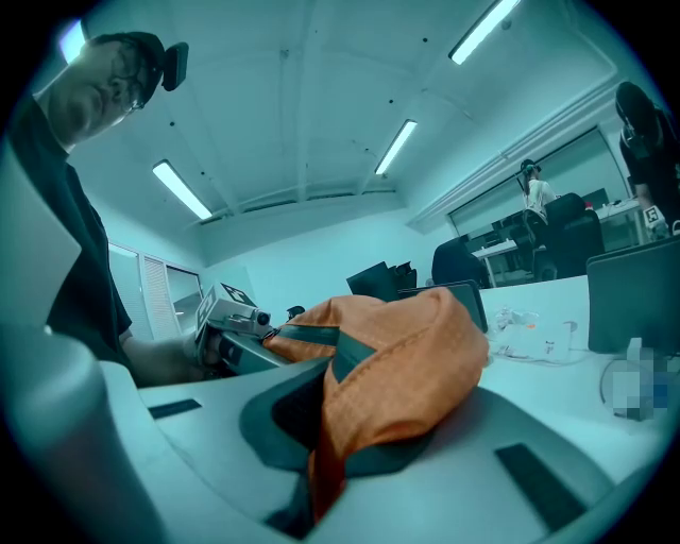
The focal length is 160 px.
Operator: How much distance separates the camera from point (233, 170)? No need to be exact.
Robot: 2.1 m
Operator: How far does the camera sit from point (465, 168)? No need to be exact.
Robot: 2.2 m
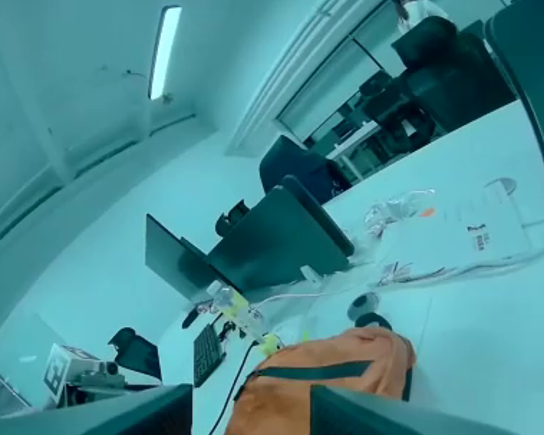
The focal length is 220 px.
Operator: How much distance separates the camera from point (86, 170)? No need to be exact.
Robot: 2.6 m
Operator: How far does the camera sit from point (333, 295)? No need to be exact.
Robot: 0.5 m
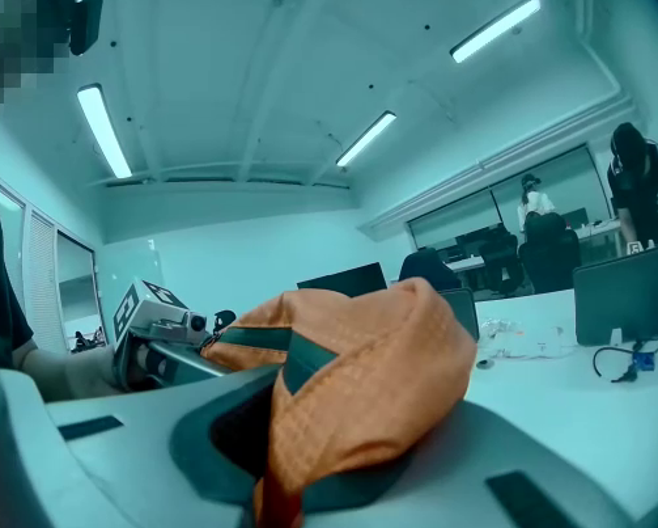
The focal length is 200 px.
Operator: How much distance separates the camera from point (451, 214)? No need to be exact.
Robot: 3.4 m
Operator: How far does the camera sit from point (440, 125)? No need to be exact.
Robot: 2.8 m
